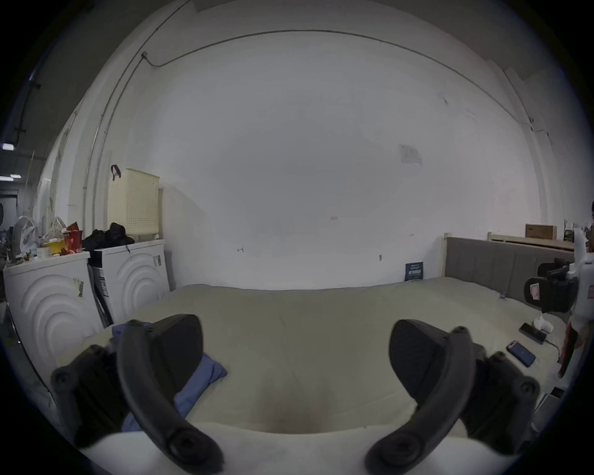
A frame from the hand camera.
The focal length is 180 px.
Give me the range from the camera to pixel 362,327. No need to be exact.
Approx. 24 in.
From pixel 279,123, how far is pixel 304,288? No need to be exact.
Approx. 47 in.
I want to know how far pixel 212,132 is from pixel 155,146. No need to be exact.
Approx. 25 in.
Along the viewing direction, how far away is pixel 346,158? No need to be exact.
Approx. 44 in.
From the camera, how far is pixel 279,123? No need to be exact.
Approx. 43 in.
